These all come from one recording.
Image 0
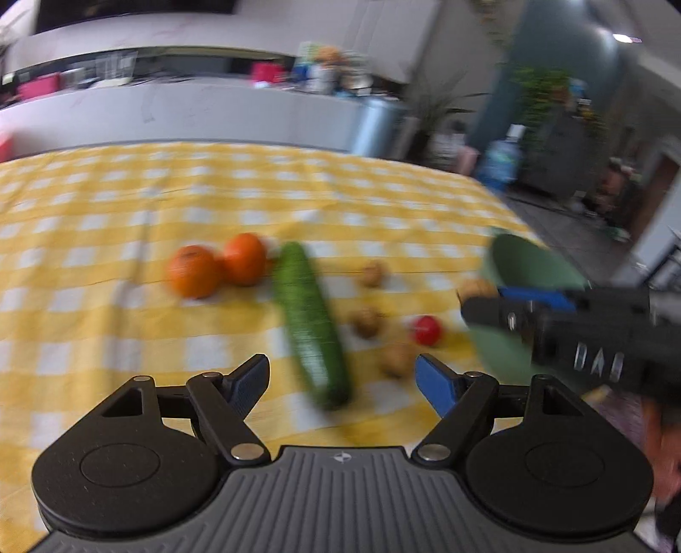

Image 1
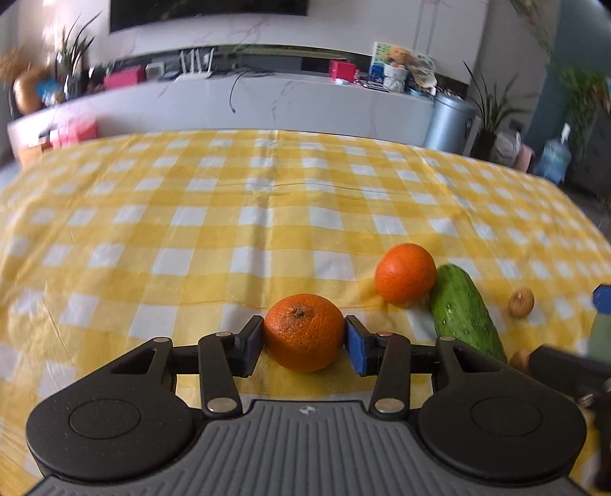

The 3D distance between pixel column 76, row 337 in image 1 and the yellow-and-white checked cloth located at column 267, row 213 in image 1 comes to 188 millimetres.
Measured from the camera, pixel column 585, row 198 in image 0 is 3100 millimetres away.
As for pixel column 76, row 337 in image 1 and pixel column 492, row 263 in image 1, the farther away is pixel column 492, row 263 in image 1.
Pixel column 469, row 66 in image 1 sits 1404 millimetres from the camera.
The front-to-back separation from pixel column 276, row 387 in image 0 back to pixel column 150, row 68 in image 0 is 977 millimetres.
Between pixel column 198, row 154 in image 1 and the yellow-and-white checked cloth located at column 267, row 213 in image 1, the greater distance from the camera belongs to pixel column 198, row 154 in image 1.
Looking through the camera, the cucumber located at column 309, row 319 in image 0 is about 213 millimetres away.
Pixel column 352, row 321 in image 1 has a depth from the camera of 134 millimetres.
